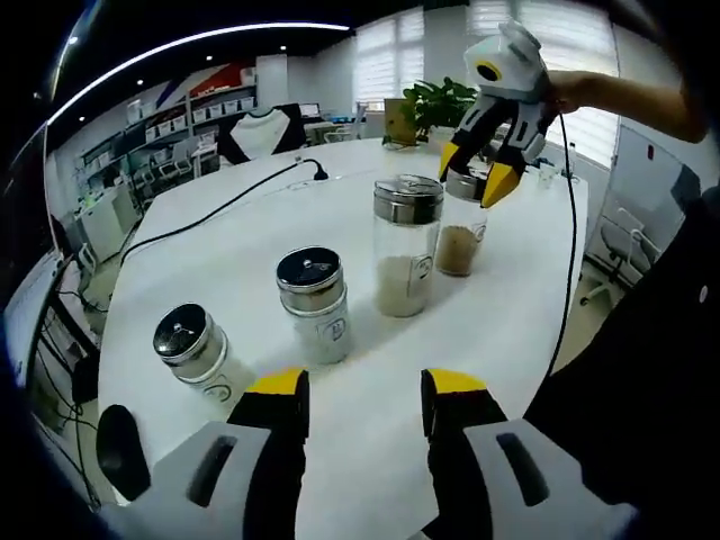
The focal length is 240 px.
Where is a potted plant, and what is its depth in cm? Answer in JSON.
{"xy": [435, 109], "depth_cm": 78.9}
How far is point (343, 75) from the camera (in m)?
3.332
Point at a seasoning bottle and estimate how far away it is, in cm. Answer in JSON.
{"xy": [408, 201], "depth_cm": 15.7}
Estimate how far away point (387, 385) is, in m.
0.168
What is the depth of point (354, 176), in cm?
60.3
